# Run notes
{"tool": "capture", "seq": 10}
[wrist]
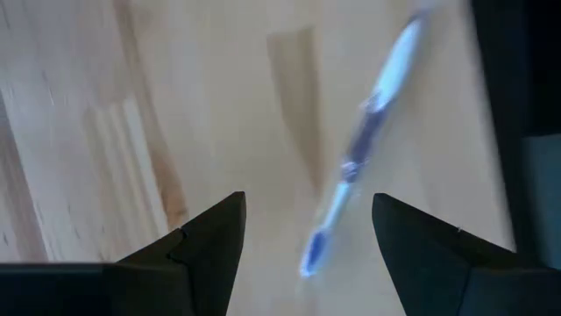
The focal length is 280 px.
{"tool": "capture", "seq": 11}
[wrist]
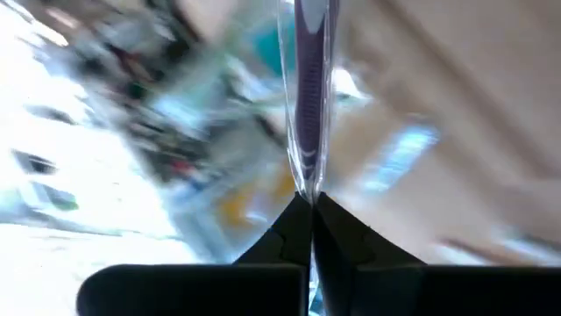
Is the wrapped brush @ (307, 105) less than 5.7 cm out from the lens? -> No.
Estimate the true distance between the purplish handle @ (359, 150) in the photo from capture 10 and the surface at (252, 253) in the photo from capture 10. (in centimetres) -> That's roughly 10.7 cm.
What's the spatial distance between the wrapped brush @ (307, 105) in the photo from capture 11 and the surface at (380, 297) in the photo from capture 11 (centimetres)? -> ~7.3 cm
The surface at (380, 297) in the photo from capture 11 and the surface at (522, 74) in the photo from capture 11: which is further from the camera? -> The surface at (522, 74) in the photo from capture 11.
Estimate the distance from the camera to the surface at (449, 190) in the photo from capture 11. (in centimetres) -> Estimated at 28.6 cm.
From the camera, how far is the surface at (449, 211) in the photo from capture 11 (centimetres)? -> Maybe 30.6 cm.
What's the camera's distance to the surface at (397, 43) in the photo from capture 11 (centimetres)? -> About 23.5 cm from the camera.
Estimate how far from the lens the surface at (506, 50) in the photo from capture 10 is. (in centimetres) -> Close to 20.1 cm.
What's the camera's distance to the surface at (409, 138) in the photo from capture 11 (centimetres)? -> Roughly 28.7 cm from the viewpoint.
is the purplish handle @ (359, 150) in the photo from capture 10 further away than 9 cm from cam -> Yes.
